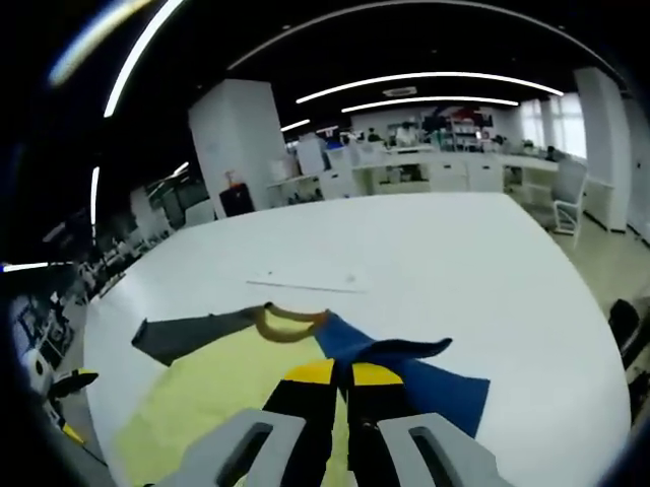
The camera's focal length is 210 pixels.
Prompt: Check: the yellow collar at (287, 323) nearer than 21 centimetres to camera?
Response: no

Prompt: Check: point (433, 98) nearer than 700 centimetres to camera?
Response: yes

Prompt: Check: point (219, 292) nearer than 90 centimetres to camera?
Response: yes

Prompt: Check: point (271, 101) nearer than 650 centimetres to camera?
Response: yes

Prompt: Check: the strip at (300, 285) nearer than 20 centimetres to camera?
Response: no

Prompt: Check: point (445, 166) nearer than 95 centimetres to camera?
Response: no

